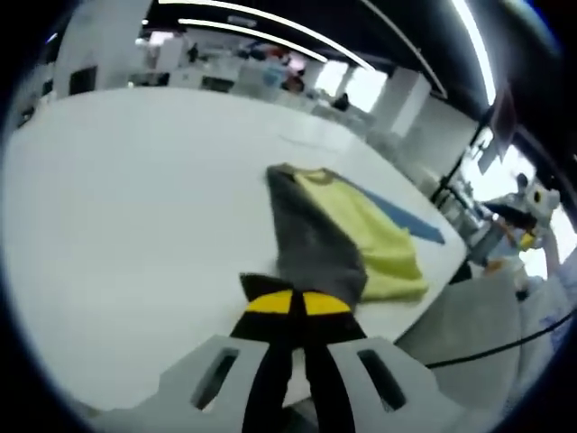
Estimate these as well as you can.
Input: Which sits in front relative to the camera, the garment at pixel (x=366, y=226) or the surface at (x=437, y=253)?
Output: The garment at pixel (x=366, y=226)
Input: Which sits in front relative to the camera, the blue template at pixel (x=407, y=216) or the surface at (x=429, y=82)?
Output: The blue template at pixel (x=407, y=216)
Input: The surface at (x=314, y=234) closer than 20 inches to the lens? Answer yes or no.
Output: Yes
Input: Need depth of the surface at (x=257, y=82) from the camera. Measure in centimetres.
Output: About 152.2 centimetres
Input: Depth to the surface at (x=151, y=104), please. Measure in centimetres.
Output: About 45.8 centimetres
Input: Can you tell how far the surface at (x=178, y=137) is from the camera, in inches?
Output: About 14.0 inches
